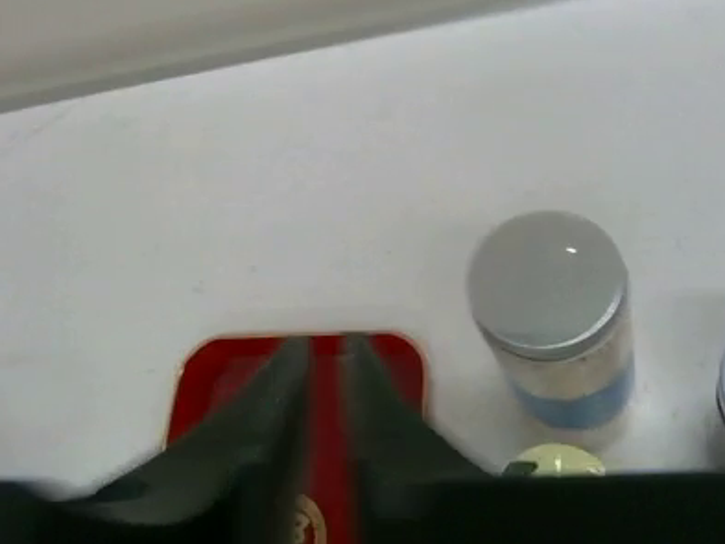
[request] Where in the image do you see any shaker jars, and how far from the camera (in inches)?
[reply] <548, 284>, 10.4 in
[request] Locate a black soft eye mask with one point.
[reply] not in view
